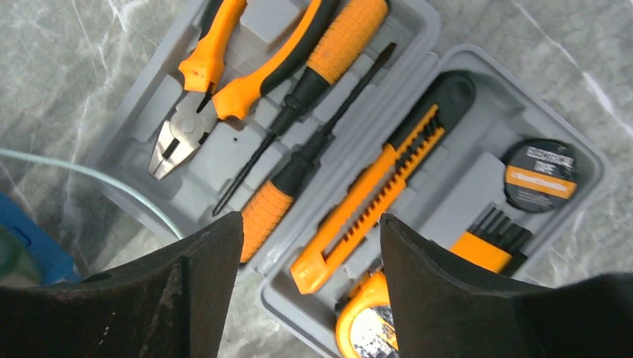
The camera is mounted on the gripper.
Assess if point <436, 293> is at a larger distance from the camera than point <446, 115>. No.
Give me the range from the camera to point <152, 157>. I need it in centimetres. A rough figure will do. 19 centimeters.
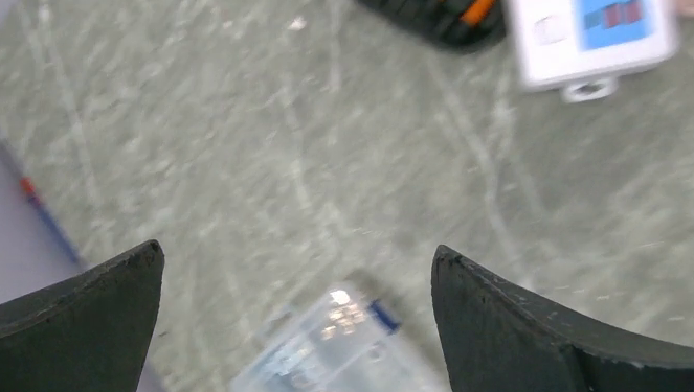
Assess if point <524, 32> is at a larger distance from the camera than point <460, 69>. No.
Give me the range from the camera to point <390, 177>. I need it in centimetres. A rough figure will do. 37 centimeters.
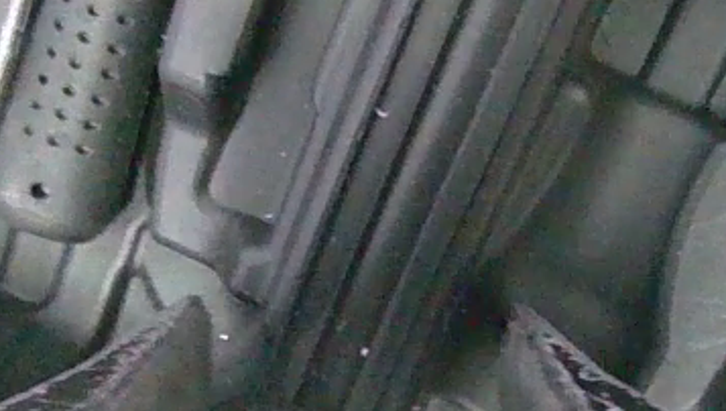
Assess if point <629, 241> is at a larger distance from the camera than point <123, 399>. Yes.
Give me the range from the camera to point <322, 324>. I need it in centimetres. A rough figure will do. 13 centimeters.
